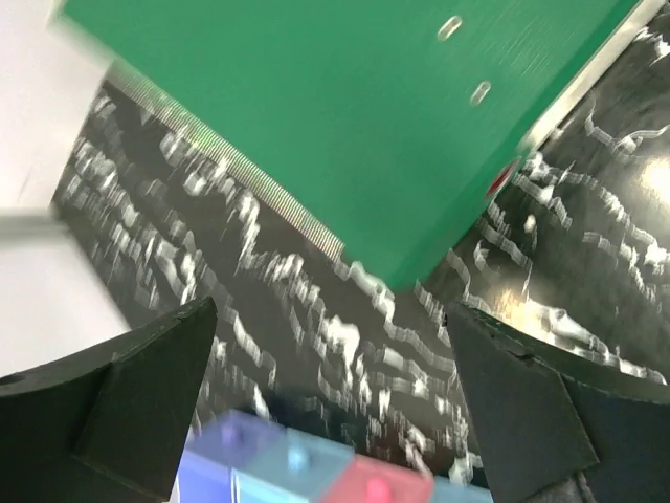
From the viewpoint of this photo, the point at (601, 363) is 260 millimeters away.
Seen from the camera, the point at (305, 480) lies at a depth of 317 millimeters.
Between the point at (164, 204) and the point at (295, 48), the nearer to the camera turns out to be the point at (295, 48).
